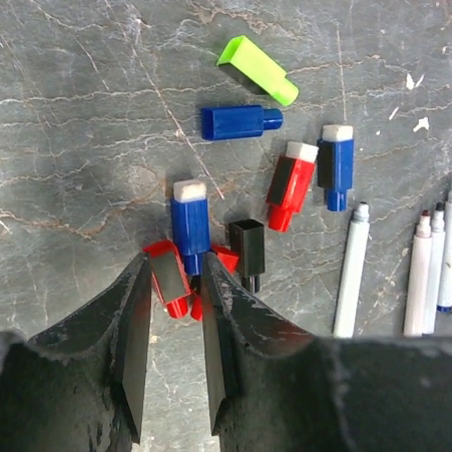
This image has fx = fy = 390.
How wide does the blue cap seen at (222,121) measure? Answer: 1.3 cm.
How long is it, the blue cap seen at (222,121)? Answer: 3.5 cm.
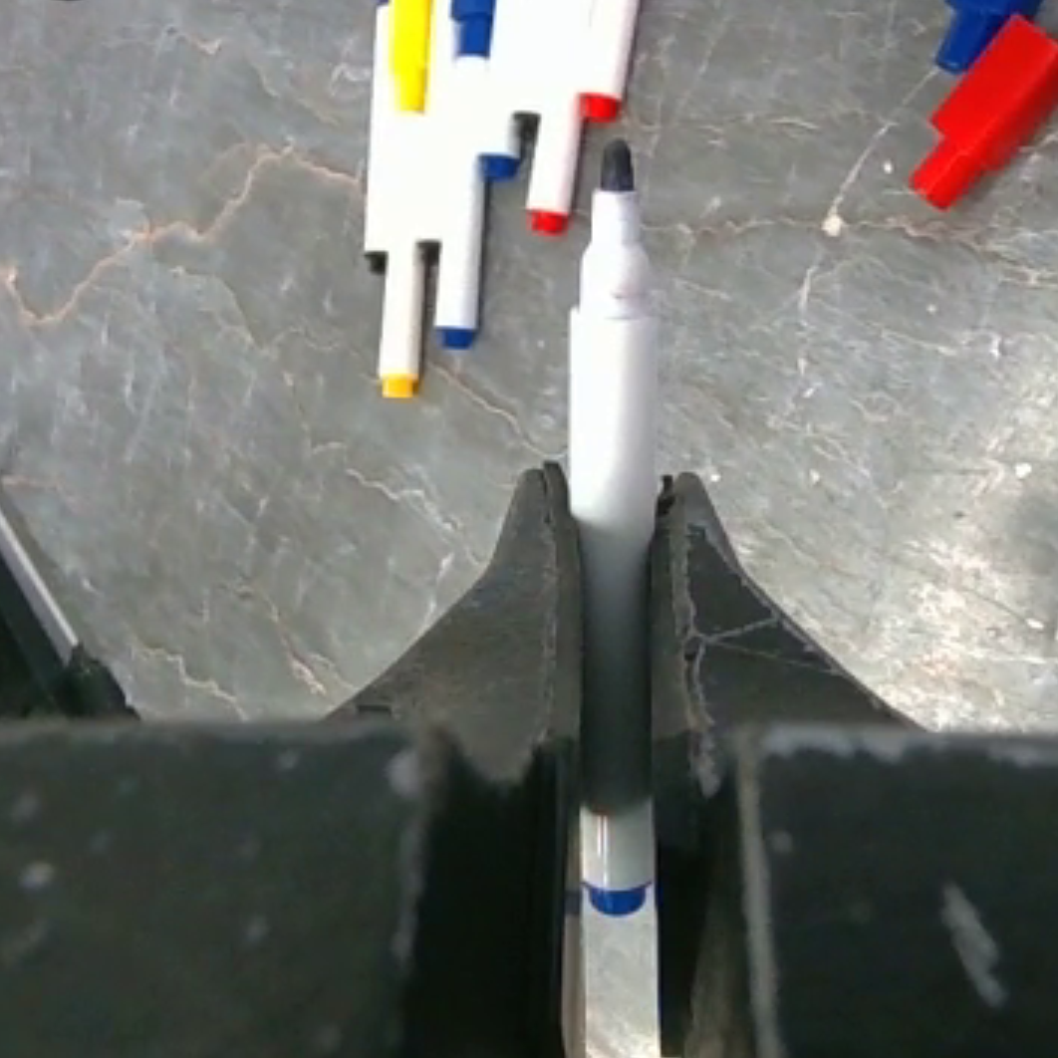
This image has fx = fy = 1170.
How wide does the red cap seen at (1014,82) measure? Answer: 1.4 cm.
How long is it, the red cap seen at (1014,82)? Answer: 3.3 cm.
